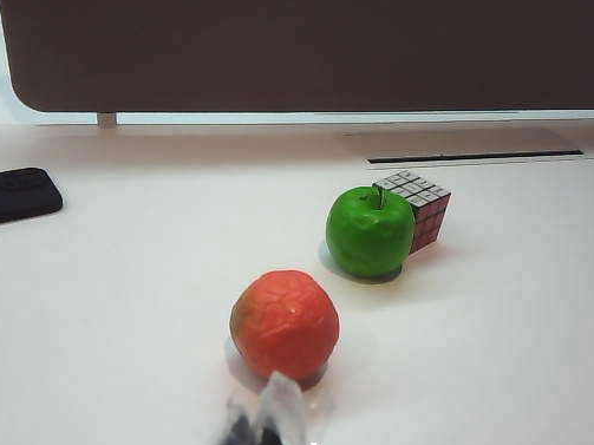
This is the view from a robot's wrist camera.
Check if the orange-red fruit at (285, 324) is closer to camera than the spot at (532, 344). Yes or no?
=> yes
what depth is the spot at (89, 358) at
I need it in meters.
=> about 0.374 m
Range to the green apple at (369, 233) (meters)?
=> about 0.449 m
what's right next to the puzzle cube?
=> the green apple
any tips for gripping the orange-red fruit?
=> gently, around its sides
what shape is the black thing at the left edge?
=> The part in view is a flat slab with rounded corners.
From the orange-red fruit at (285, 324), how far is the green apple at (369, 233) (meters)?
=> about 0.144 m
